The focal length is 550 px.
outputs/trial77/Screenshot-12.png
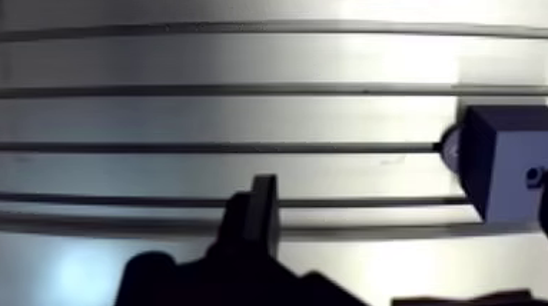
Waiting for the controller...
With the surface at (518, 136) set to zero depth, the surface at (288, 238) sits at 10.7 centimeters.
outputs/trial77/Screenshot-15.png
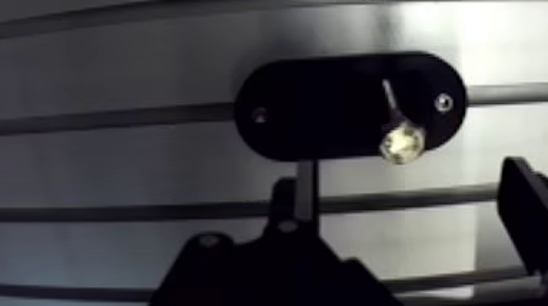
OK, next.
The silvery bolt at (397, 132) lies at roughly 19.6 centimeters from the camera.
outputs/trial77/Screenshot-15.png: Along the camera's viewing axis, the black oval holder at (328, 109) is 24.0 centimeters out.
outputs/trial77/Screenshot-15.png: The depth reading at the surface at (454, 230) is 26.6 centimeters.
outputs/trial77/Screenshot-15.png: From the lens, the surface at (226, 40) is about 24.4 centimeters away.
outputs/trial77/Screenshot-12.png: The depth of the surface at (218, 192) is 46.8 centimeters.
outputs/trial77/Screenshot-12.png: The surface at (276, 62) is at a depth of 42.7 centimeters.
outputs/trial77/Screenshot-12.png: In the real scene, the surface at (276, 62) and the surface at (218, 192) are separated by 12.3 centimeters, point to point.
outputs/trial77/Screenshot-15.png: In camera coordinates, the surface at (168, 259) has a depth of 28.1 centimeters.
